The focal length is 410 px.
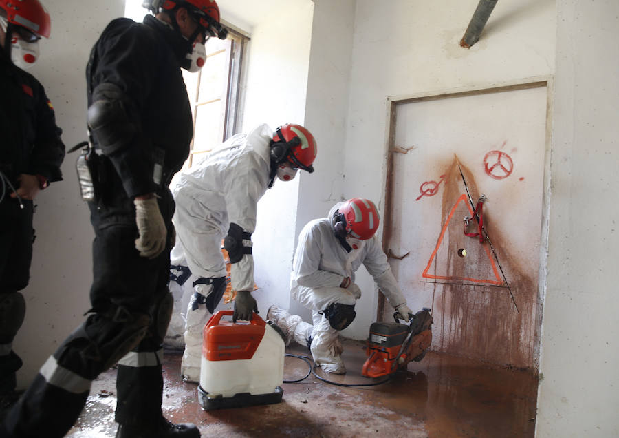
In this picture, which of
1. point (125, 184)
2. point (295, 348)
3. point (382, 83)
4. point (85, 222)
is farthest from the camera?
point (382, 83)

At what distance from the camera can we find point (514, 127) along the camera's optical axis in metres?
3.61

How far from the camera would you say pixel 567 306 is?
1.67m

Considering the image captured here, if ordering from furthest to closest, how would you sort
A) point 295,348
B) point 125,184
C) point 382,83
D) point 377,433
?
point 382,83
point 295,348
point 377,433
point 125,184

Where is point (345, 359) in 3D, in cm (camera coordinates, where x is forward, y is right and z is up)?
(346, 31, -119)

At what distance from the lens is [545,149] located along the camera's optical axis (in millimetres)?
3418

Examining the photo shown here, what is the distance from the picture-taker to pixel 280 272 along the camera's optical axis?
413 cm

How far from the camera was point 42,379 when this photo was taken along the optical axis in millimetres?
1174

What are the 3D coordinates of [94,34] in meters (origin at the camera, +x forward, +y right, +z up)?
(2.42, -1.28, 1.09)

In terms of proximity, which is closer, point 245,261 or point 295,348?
point 245,261

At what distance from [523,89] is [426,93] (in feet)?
2.79

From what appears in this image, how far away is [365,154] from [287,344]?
2100 mm

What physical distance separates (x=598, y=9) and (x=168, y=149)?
1852 millimetres

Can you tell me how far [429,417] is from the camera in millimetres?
2299

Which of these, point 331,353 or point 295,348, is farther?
point 295,348

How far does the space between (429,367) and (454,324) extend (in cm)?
60

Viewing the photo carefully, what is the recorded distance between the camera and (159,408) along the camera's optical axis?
1557 mm

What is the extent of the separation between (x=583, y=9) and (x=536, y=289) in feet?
7.71

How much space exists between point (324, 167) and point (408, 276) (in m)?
1.41

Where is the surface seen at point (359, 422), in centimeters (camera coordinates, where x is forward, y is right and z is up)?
(217, 27, -108)

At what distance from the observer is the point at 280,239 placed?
164 inches

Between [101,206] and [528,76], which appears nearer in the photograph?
[101,206]

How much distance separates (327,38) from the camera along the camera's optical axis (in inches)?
168
